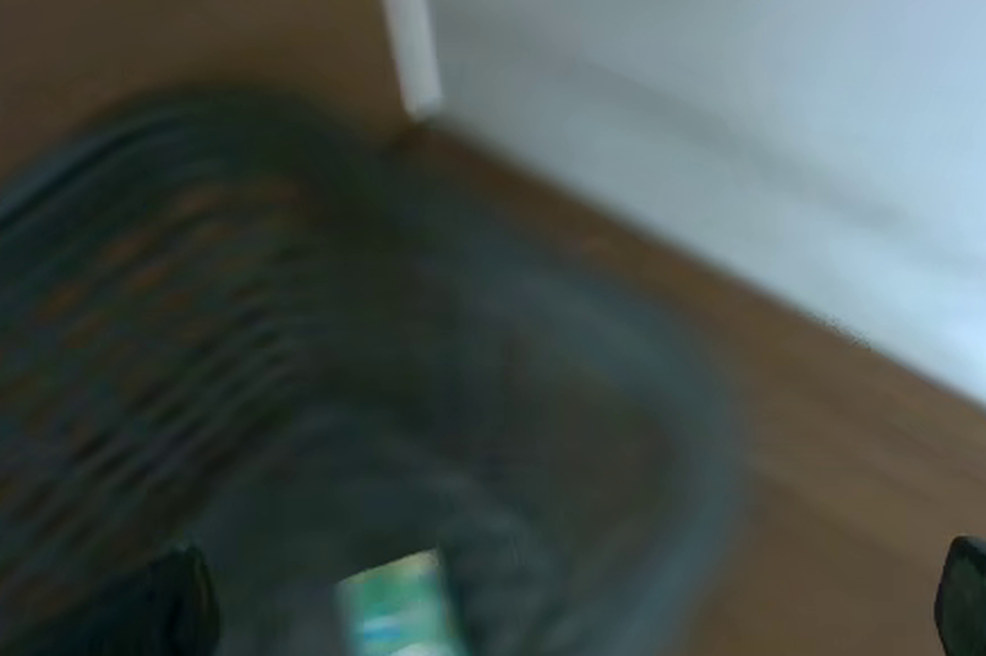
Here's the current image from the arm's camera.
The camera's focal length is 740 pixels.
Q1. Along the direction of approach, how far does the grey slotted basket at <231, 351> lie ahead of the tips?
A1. 30.8 cm.

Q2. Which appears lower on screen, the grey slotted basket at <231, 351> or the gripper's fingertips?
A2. The gripper's fingertips.

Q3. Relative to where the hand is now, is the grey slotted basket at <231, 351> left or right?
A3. Left.

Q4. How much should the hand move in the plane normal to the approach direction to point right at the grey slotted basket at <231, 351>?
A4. Left by 20.7 cm and down by 13.2 cm.

